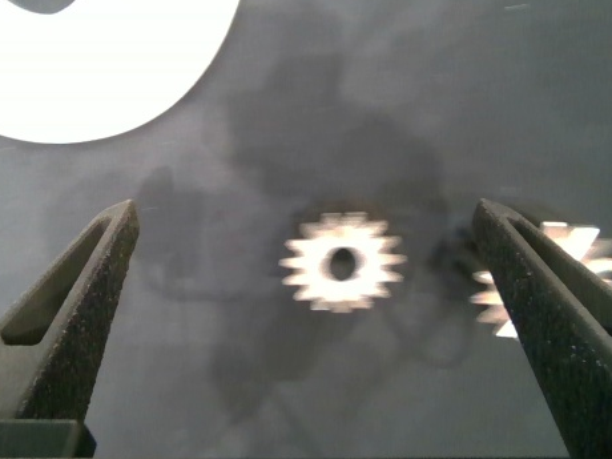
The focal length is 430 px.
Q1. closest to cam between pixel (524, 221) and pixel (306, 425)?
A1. Pixel (524, 221)

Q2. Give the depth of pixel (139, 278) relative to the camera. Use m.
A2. About 0.19 meters

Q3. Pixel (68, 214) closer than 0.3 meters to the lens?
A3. Yes

